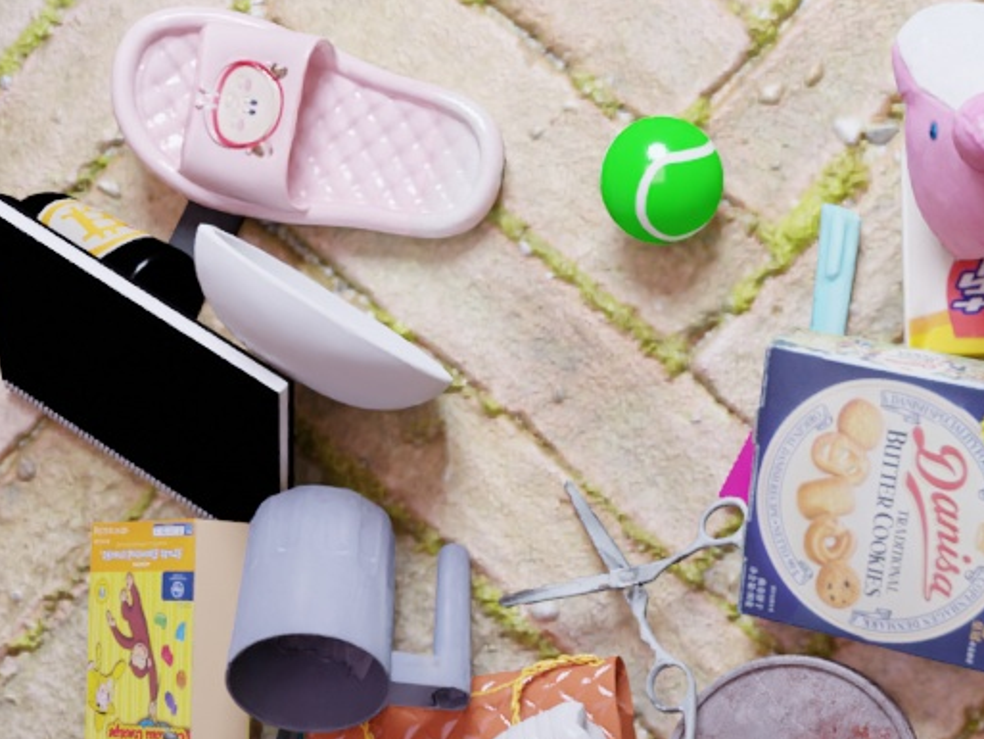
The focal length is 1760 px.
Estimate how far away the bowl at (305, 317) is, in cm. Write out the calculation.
Edges: (193, 239), (442, 392)
Physical span ≈ 15.2 cm
Span in the image = √((442 − 193)² + (392 − 239)²) = 292 px
Distance = focal length × physical span / span in the image = 1760 × 15.2 / 292 = 91.6 cm
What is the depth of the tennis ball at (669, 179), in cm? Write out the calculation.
Edges: (662, 115), (662, 243)
Physical span ≈ 6.7 cm
Span in the image = 243 − 115 = 128 px
Distance = focal length × physical span / span in the image = 1760 × 6.7 / 128 = 92.1 cm
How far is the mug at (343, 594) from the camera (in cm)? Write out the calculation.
Edges: (328, 486), (328, 732)
Physical span ≈ 12.9 cm
Span in the image = 732 − 486 = 246 px
Distance = focal length × physical span / span in the image = 1760 × 12.9 / 246 = 92.3 cm
